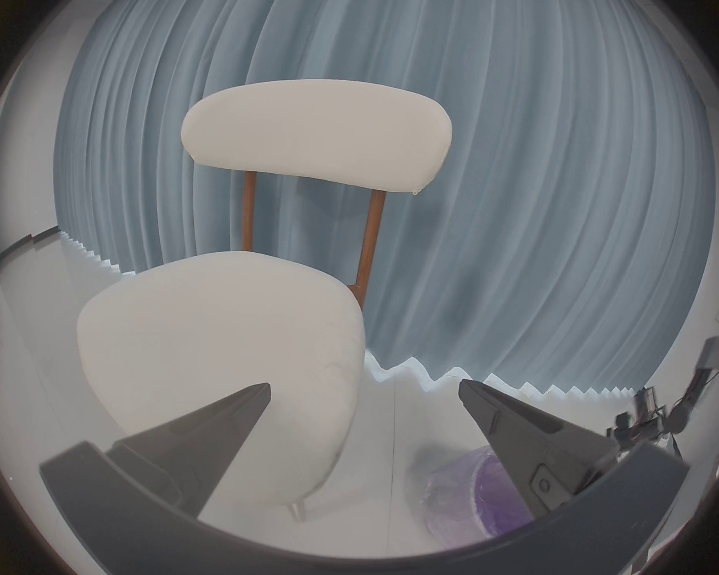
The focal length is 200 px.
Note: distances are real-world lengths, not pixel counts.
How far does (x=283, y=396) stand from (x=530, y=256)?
724 mm

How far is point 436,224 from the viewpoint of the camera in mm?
466

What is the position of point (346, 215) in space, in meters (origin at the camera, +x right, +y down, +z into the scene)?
(-0.036, -0.200, 0.544)

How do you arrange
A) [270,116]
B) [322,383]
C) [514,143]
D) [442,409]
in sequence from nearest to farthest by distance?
[322,383] < [270,116] < [514,143] < [442,409]

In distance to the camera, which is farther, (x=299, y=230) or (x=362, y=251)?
(x=299, y=230)

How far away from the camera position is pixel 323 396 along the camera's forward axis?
0.163 metres

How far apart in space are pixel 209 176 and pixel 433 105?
23.89 inches

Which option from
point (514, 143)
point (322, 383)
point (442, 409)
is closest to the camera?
point (322, 383)

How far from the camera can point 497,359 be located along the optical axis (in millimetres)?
637

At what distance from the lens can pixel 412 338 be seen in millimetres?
683

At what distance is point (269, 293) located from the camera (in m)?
0.279

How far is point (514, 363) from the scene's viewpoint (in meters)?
0.690

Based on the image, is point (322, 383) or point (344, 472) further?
point (344, 472)

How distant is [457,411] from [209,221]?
3.434 feet

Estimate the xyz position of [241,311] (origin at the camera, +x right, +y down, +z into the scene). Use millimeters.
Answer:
(-146, 30, 228)

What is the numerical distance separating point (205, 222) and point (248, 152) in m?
0.378

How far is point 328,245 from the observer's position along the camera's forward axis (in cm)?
58.0

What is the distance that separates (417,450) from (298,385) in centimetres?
52.9

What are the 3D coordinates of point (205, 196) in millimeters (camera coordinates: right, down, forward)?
(-467, -275, 492)

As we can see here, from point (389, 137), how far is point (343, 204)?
306 mm

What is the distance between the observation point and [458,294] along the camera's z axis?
589 mm

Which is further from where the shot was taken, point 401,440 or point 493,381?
point 493,381

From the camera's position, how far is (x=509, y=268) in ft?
1.709
